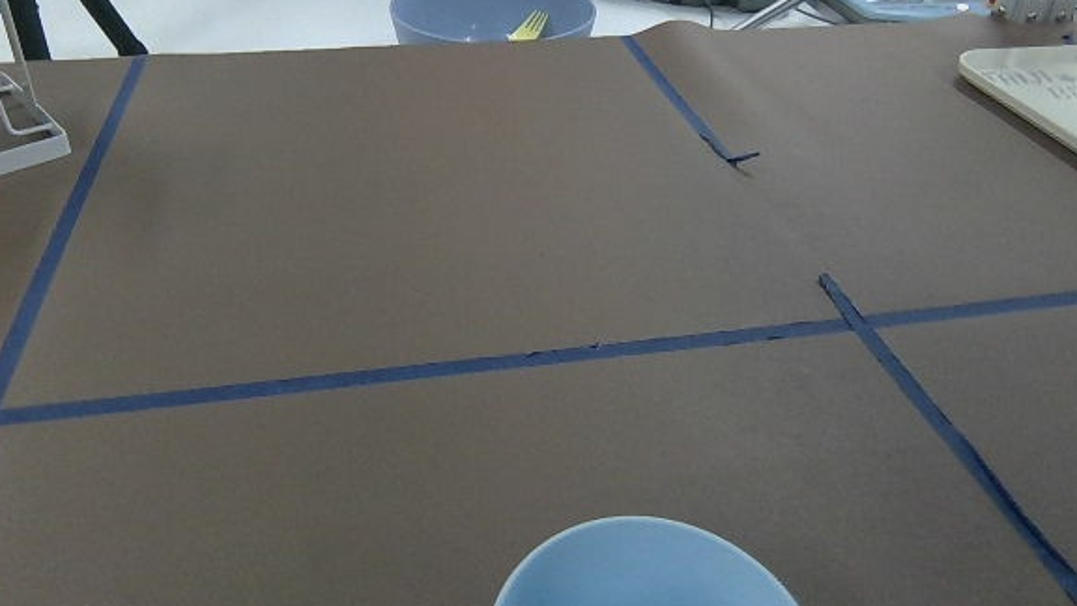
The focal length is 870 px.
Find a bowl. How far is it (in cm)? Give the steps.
Position in the image: (472, 6)
Endpoints: (391, 9), (593, 9)
Apparent span = 593 - 391 = 202 px
Real span ≈ 19.7 cm
Distance from the camera = focal length · real span / apparent span = 870 · 19.7 / 202 = 84.8 cm
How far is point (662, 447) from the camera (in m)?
0.361
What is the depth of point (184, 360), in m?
0.399
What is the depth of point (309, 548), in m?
0.316
